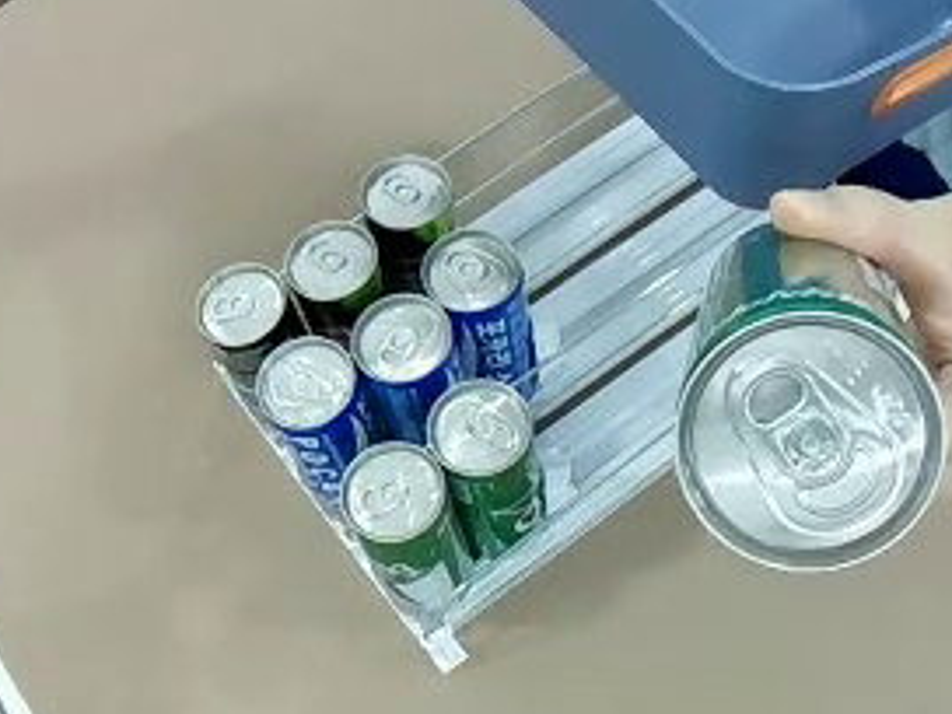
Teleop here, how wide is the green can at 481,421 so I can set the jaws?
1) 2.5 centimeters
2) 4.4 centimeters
2)
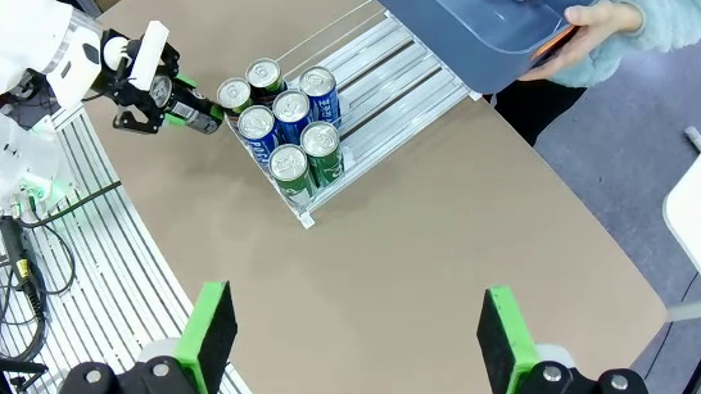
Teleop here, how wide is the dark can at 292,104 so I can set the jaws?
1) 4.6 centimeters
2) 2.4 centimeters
1)
